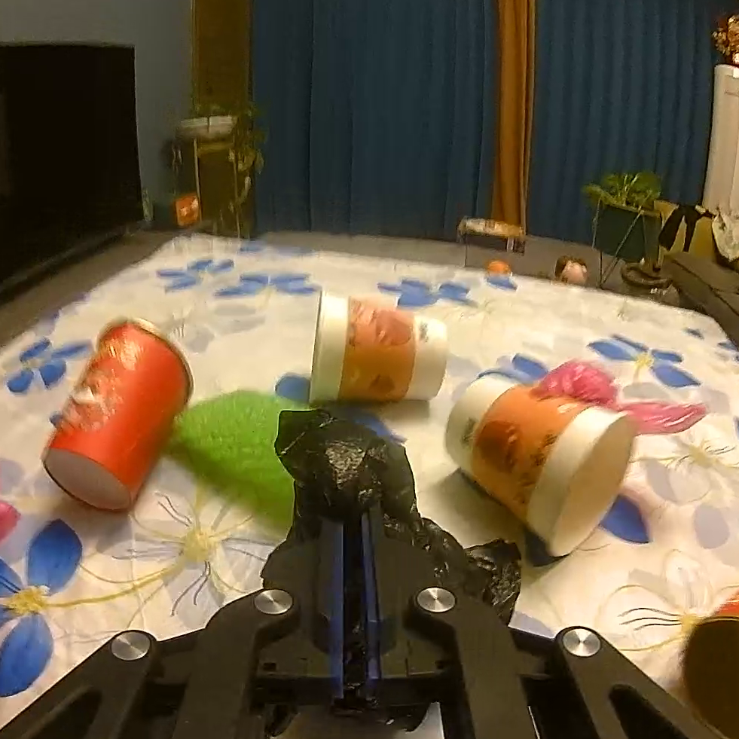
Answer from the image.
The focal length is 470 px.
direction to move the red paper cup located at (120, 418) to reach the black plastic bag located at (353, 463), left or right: right
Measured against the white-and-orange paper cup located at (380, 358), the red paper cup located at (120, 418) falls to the left in the image.
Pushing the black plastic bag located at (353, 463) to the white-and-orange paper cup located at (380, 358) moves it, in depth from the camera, farther
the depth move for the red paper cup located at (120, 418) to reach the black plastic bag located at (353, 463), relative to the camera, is closer
